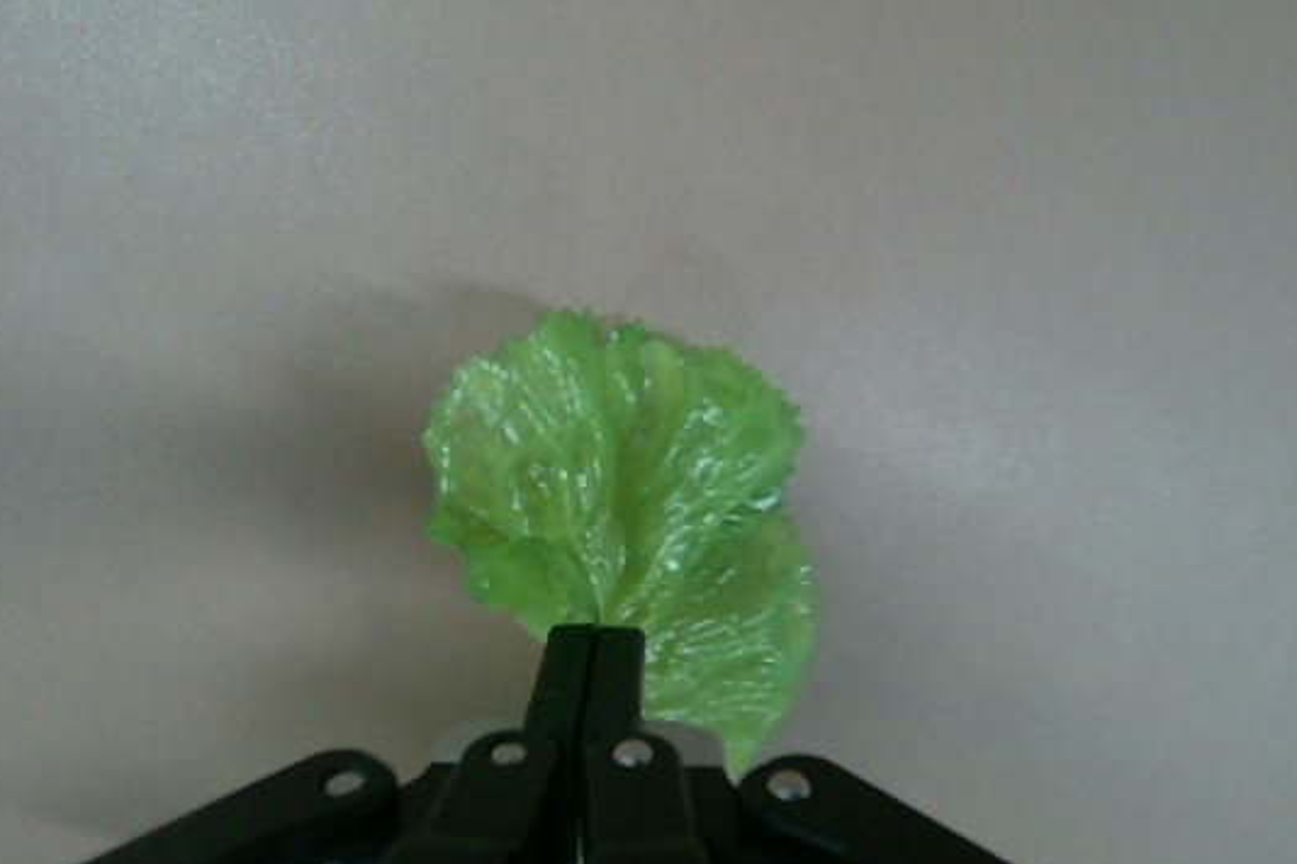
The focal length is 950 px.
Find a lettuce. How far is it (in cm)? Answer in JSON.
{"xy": [609, 466], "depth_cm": 16.4}
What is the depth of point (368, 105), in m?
0.204
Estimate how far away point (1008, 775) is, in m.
0.270
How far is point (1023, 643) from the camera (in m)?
0.266
